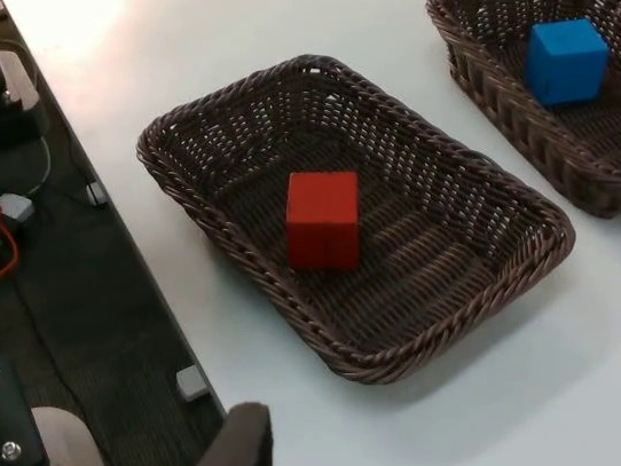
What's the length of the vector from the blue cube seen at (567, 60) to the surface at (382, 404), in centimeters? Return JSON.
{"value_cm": 34.0}
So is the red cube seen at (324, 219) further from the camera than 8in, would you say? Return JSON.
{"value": true}
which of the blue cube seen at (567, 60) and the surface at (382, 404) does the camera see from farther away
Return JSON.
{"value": "blue cube seen at (567, 60)"}
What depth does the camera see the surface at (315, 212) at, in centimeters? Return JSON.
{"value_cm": 47.2}
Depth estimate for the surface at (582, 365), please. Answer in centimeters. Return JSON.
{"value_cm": 45.6}
